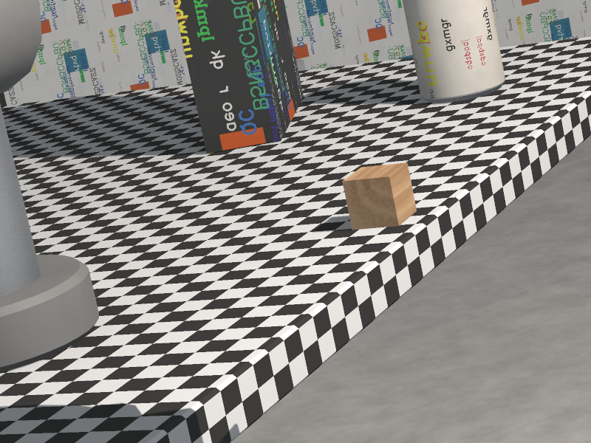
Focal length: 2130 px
<question>What is the distance between the camera and the block at pixel x=380, y=196?</question>
<answer>1.28 meters</answer>
<question>What is the distance between the camera and the surface at x=499, y=25?</question>
<answer>4.75 meters</answer>
<question>What is the distance between the camera and the surface at x=22, y=365?</question>
<answer>1.15 meters</answer>
<question>What is the distance between the camera and the surface at x=264, y=113?</question>
<answer>1.60 meters</answer>
<question>What is the distance between the camera and the surface at x=579, y=182?</question>
<answer>3.97 meters</answer>
<question>What is the distance between the camera and the surface at x=481, y=31?</question>
<answer>1.61 meters</answer>
<question>What depth does the camera see the surface at x=233, y=19 at?</question>
<answer>1.59 meters</answer>
